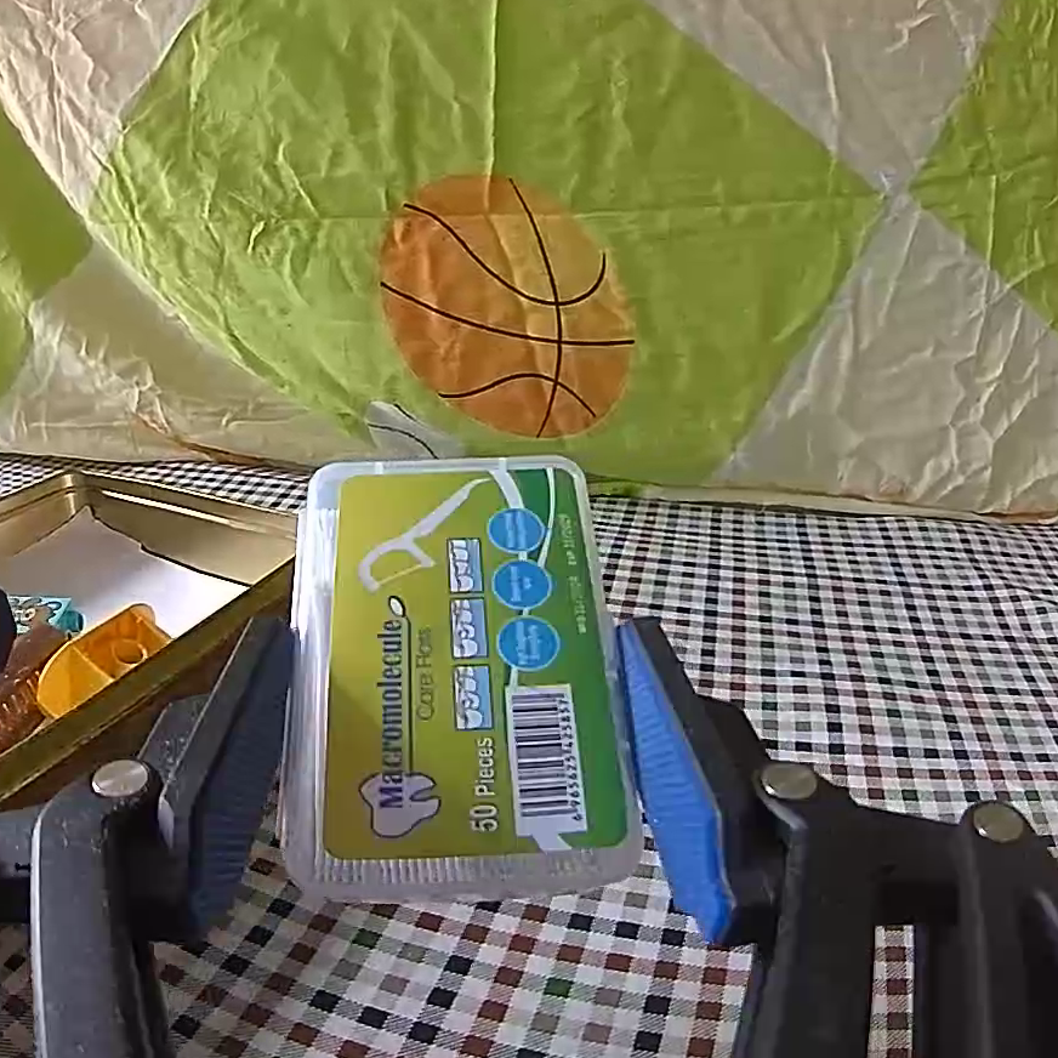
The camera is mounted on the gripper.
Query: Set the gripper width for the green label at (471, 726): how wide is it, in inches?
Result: 1.6 in.
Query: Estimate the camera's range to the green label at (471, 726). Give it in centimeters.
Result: 10.1 cm.
